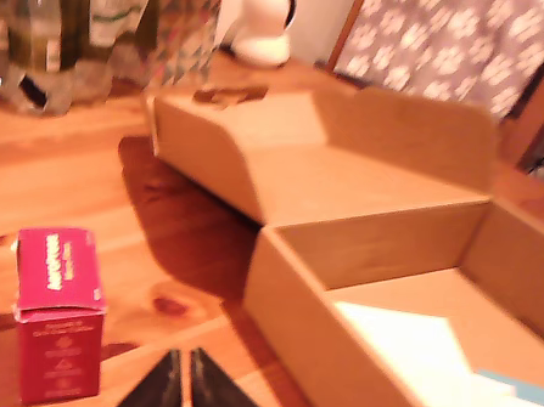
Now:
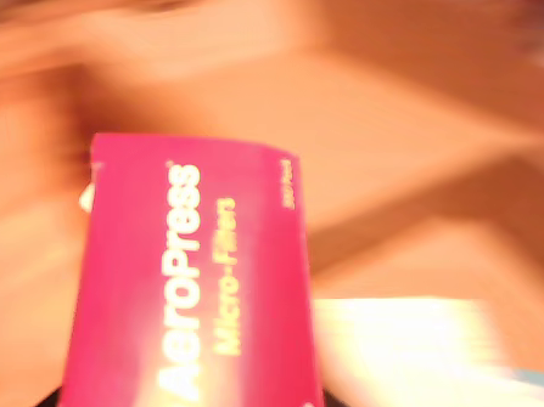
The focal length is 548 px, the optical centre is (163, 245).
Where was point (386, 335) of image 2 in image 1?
[403, 339]
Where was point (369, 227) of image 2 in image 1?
[398, 261]
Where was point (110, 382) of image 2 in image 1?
moved
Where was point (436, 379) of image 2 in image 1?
[442, 376]
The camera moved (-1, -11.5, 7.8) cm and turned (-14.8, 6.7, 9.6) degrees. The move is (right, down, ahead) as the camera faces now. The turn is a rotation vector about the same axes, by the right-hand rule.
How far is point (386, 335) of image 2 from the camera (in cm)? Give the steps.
In image 1: (403, 339)
Lens distortion: small
With the camera's turn undone = (403, 339) rotated by (14.8, -6.7, -9.6) degrees = (330, 162)
Disparity in y = 162 − 335 = -173 px
Pixels from centre = 162 − 245 = -83 px
Depth = (focal length × move down − pixels from centre × move ahead) ÷ disparity = (548 × (-11.5) − (-83) × 7.8) ÷ (-173) = (-6302 − (-647.4)) ÷ (-173) = -5654.6 ÷ (-173) = 32.7 cm
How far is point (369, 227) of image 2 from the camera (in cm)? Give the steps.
In image 1: (398, 261)
Lens distortion: small
With the camera's turn undone = (398, 261) rotated by (14.8, -6.7, -9.6) degrees = (320, 86)
Disparity in y = 86 − 227 = -141 px
Pixels from centre = 86 − 245 = -159 px
Depth = (focal length × move down − pixels from centre × move ahead) ÷ disparity = (548 × (-11.5) − (-159) × 7.8) ÷ (-141) = (-6302 − (-1240.2)) ÷ (-141) = -5061.8 ÷ (-141) = 35.9 cm
